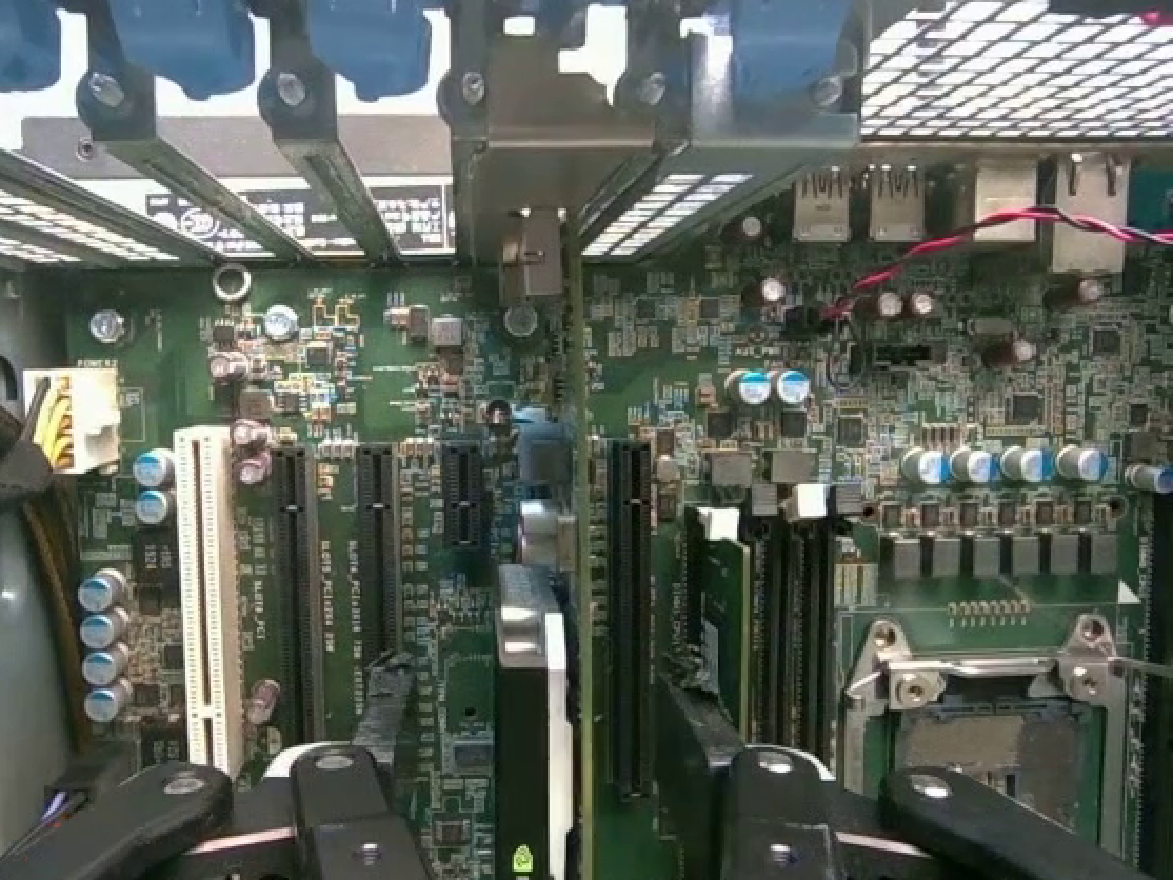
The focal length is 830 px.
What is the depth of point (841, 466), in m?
0.210
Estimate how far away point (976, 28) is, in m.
0.113
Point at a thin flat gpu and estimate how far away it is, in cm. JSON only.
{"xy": [531, 750], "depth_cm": 13.8}
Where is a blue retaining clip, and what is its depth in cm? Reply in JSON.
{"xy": [363, 5], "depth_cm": 8.0}
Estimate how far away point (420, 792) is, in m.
0.212
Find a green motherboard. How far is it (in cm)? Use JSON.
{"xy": [921, 403], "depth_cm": 20.9}
